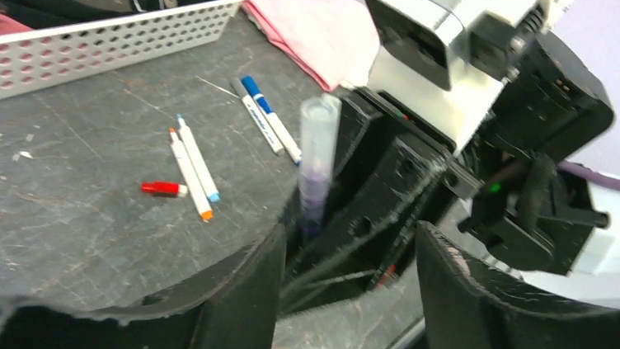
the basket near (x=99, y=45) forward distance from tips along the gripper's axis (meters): 0.24
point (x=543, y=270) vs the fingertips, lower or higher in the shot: lower
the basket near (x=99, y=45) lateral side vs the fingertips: left
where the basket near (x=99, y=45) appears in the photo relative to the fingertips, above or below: above
